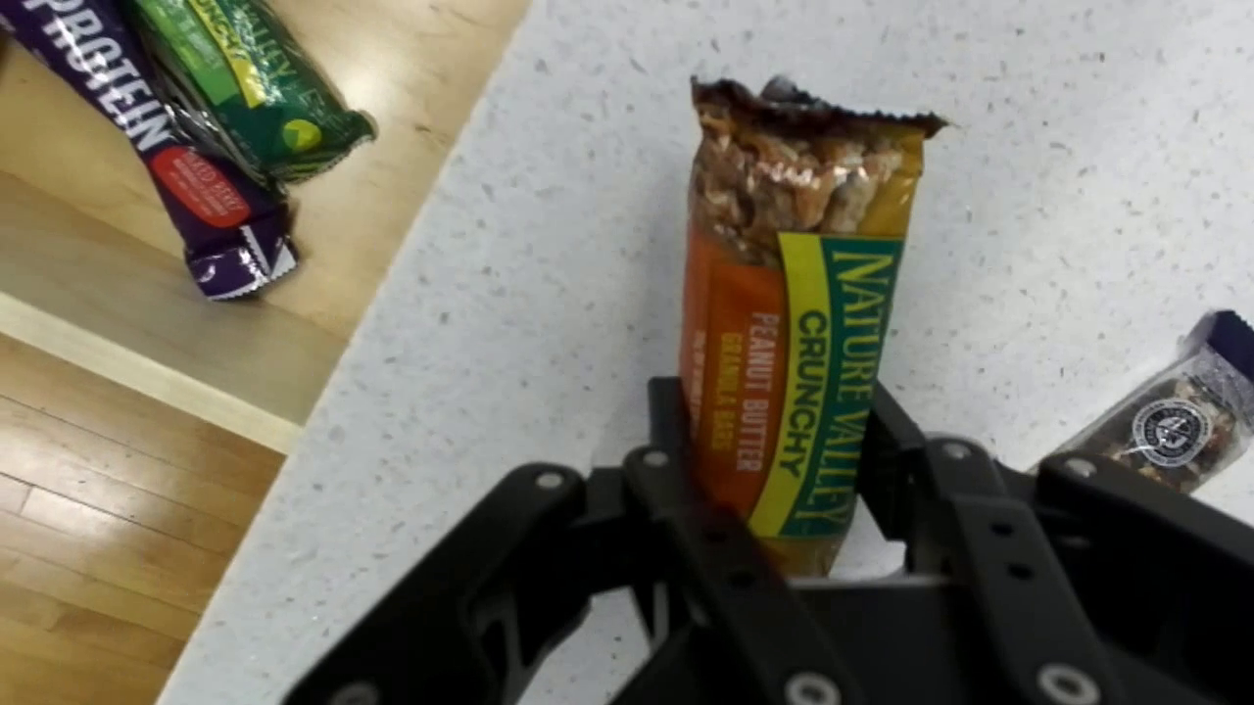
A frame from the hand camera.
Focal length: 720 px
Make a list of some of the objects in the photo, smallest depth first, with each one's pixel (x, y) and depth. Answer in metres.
clear wrapped nut bar: [1182, 426], 0.214 m
wooden drawer: [93, 275], 0.264 m
green granola bar: [246, 83], 0.271 m
purple protein bar: [233, 229], 0.294 m

